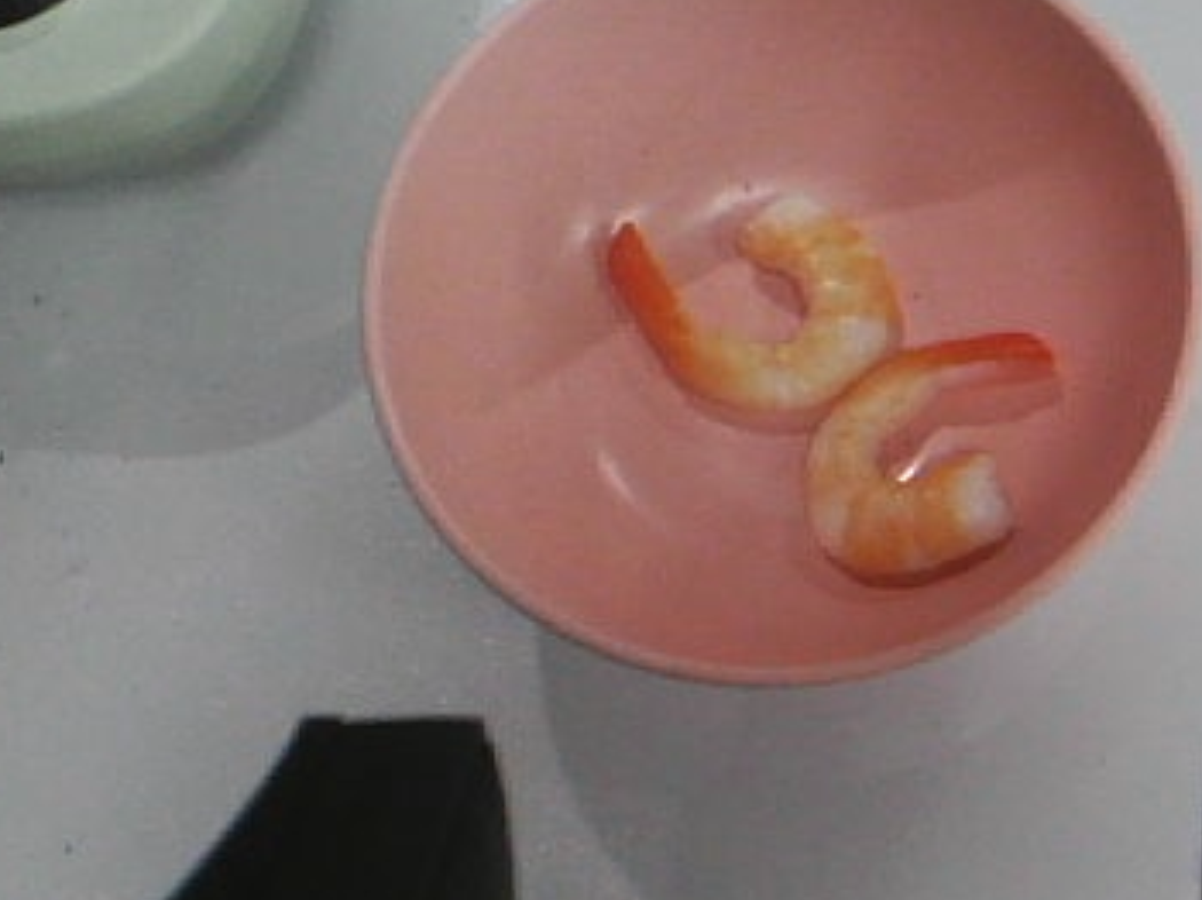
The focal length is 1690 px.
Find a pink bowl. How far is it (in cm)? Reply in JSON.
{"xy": [867, 63], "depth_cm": 30.9}
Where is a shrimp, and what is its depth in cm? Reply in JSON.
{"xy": [849, 300], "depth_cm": 31.7}
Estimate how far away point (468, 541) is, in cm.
25.8
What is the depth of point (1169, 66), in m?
0.34
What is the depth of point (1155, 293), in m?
0.28
